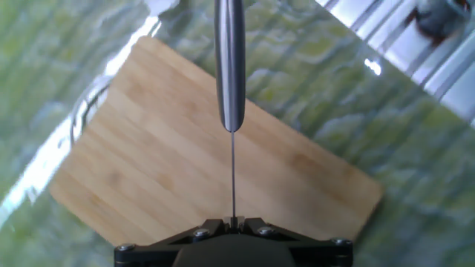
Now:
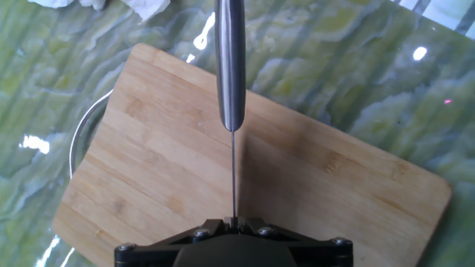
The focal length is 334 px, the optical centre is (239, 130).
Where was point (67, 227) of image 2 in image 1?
[63, 190]
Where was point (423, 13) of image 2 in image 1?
[384, 54]
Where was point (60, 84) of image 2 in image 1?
[62, 57]
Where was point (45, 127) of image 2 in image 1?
[45, 95]
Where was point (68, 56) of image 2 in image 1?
[72, 33]
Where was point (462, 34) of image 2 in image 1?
[409, 76]
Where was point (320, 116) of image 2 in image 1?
[292, 122]
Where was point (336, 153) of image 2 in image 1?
[302, 154]
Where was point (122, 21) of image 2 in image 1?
[129, 10]
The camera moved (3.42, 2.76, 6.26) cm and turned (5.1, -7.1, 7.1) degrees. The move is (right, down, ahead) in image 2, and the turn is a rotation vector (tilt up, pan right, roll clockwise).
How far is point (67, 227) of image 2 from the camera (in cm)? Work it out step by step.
In image 1: (63, 190)
Lens distortion: small
Corrected for the turn = (63, 190) rotated by (-5.1, 7.1, -7.1) degrees = (120, 235)
Disparity in x = 120 − 67 = 53 px
Pixels from centre = 120 − 239 = -119 px
Depth = (focal length × move right − pixels from centre × move ahead) / disparity = (334 × 3.42 − (-119) × 6.26) / 53 = (1142.28 − (-744.94)) / 53 = 1887.22 / 53 = 35.6 cm
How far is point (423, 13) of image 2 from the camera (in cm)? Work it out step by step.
In image 1: (384, 54)
Lens distortion: small
Corrected for the turn = (384, 54) rotated by (-5.1, 7.1, -7.1) degrees = (423, 60)
Disparity in y = 60 − 13 = 47 px
Pixels from centre = 60 − 130 = -70 px
Depth = (focal length × move down − pixels from centre × move ahead) / disparity = (334 × 2.76 − (-70) × 6.26) / 47 = (921.84 − (-438.2)) / 47 = 1360.04 / 47 = 28.9 cm
